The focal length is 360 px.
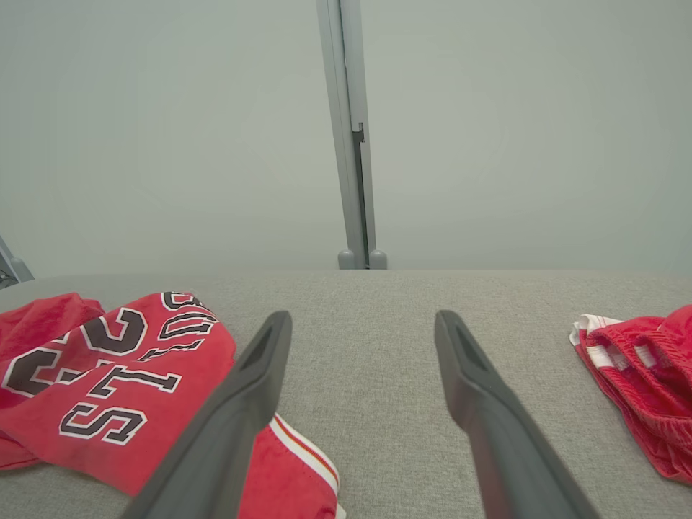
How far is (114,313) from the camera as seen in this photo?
290mm

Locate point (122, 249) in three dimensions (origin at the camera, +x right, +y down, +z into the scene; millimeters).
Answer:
(-588, -24, 943)

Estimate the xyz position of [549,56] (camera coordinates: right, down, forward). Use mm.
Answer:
(325, -325, 576)

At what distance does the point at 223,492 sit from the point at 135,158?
2.985 feet

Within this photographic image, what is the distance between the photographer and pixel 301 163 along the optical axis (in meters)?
0.75

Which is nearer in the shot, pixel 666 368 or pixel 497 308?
pixel 666 368

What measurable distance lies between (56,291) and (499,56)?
0.78 meters

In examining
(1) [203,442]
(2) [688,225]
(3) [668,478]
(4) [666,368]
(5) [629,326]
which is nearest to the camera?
(1) [203,442]

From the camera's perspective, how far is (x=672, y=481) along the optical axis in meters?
0.19

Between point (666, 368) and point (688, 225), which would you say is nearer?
point (666, 368)

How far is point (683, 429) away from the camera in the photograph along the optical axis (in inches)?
7.14

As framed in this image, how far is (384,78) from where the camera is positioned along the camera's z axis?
64.0 cm

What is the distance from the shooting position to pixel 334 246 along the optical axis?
827mm

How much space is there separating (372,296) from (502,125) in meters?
0.44

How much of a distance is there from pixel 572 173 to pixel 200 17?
722mm

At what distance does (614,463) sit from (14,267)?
1.40 meters

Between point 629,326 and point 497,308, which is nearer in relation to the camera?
point 629,326

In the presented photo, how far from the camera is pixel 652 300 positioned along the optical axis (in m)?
0.36

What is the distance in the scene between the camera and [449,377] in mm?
84

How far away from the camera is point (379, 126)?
0.68 metres

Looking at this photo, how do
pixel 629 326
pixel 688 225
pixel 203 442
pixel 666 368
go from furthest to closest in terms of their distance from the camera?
pixel 688 225
pixel 629 326
pixel 666 368
pixel 203 442

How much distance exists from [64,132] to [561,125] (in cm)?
101.4

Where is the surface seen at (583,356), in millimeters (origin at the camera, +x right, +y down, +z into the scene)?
(198, 81, 283)
